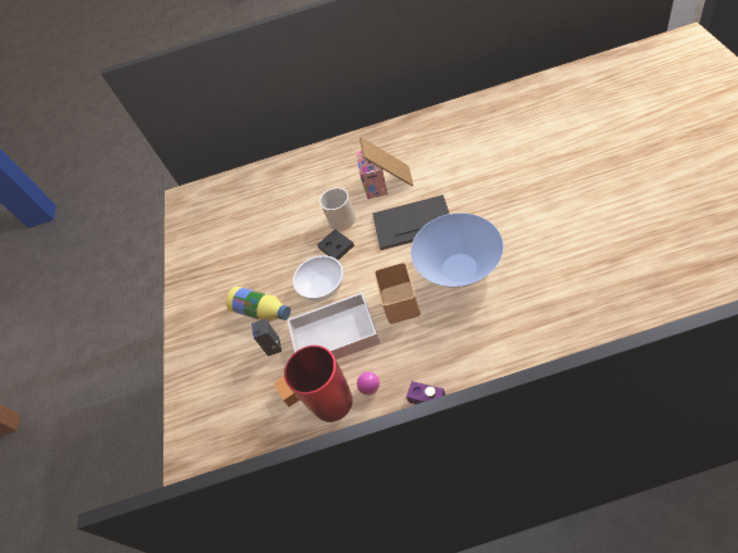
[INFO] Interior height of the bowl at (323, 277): 3.4 centimetres
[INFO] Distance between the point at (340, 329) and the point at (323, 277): 14.3 centimetres
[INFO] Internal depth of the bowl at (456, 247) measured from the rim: 6.8 centimetres
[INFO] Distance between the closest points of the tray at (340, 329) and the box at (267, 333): 3.1 centimetres
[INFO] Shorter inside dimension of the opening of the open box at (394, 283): 6.3 centimetres
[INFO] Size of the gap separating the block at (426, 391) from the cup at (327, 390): 10.3 centimetres
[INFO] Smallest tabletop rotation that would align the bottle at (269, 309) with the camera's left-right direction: 24°
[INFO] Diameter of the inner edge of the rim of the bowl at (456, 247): 18.3 centimetres
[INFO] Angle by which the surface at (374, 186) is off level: 90°
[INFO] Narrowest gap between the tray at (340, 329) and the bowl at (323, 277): 2.5 centimetres
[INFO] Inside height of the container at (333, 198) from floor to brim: 7.1 centimetres
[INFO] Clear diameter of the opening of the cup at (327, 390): 8.4 centimetres
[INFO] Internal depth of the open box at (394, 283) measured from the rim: 6.8 centimetres
